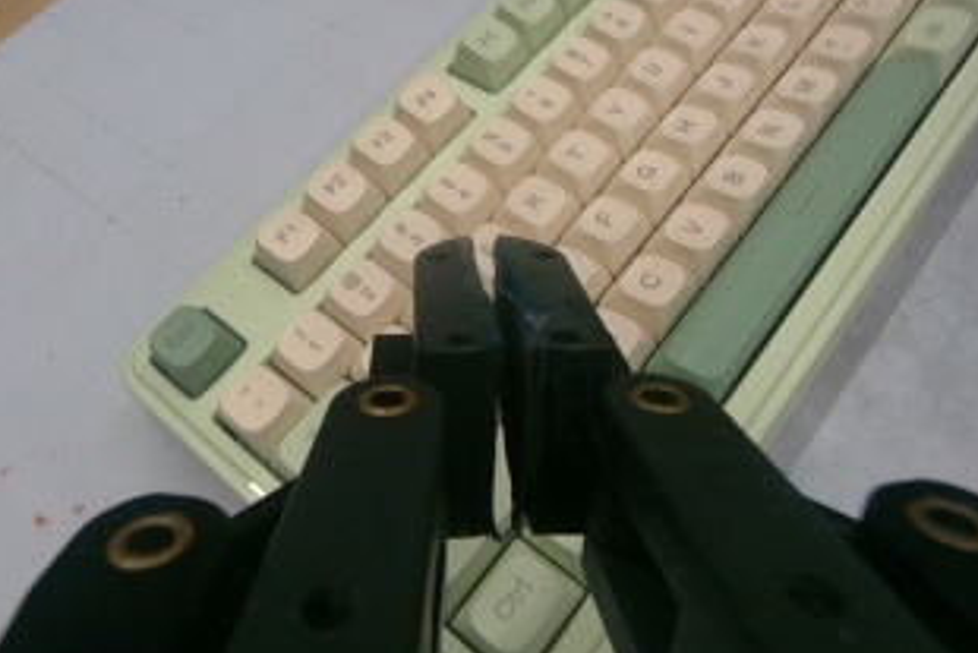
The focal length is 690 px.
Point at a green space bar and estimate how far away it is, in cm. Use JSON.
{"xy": [724, 329], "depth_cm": 15.6}
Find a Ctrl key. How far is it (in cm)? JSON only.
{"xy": [518, 607], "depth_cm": 13.4}
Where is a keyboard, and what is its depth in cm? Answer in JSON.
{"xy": [701, 121], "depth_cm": 18.3}
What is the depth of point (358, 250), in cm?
18.4
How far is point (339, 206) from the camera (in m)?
0.183
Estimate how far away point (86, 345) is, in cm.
22.6
